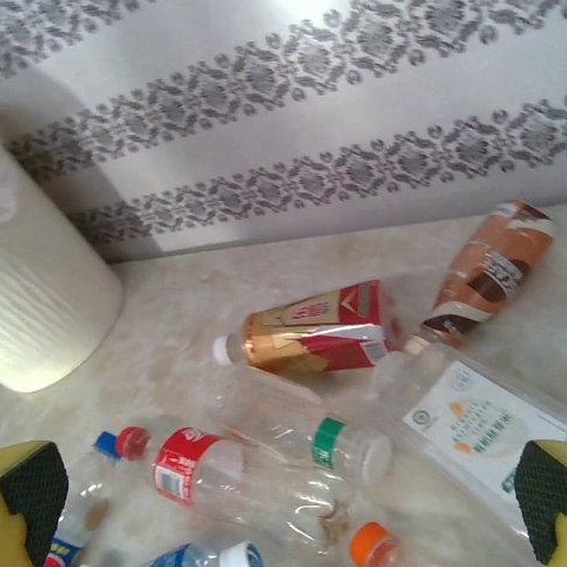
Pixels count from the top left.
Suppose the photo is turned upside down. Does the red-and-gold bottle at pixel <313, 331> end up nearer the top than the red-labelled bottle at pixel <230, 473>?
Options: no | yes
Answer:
no
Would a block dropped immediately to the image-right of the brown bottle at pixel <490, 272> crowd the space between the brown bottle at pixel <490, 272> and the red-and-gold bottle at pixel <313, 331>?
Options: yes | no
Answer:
no
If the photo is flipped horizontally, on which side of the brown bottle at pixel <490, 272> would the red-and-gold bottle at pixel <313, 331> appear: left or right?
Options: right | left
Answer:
right
